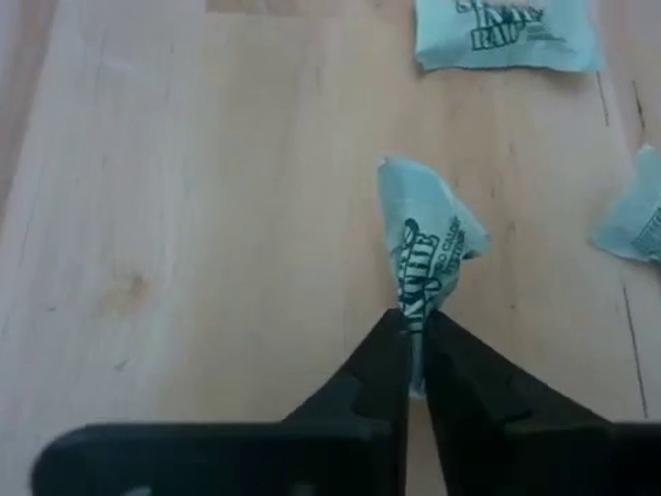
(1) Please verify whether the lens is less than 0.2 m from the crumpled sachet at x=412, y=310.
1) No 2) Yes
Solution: 2
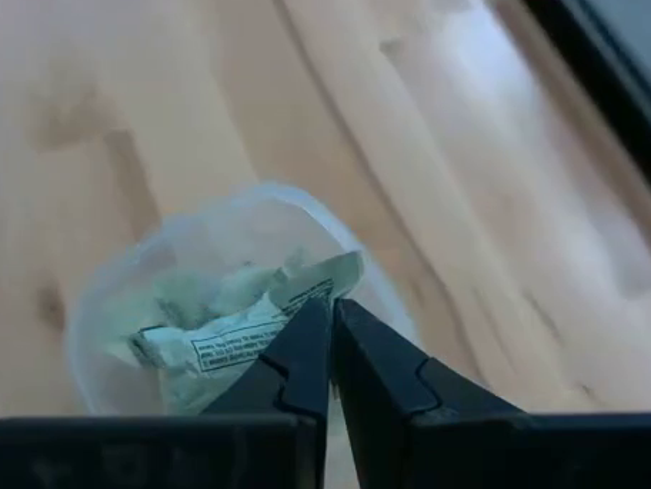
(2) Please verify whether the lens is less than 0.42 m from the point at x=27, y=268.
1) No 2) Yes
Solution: 2
